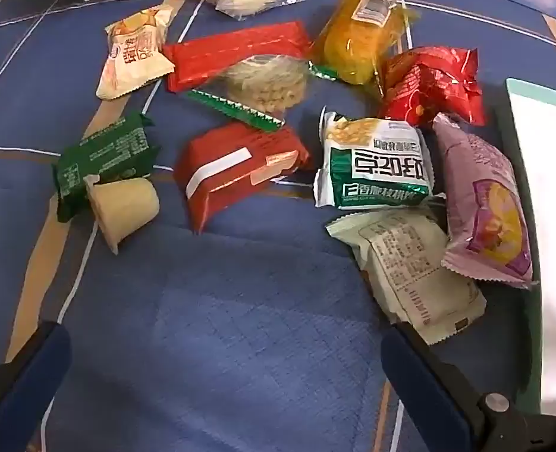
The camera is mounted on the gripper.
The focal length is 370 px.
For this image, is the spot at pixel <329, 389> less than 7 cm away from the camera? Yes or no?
No

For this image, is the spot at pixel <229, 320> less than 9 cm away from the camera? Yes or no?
No

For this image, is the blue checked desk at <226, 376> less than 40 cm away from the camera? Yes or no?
Yes

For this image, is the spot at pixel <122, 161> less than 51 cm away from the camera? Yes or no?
Yes

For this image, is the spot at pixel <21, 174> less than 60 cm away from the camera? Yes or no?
Yes

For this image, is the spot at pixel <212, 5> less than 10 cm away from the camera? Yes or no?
No

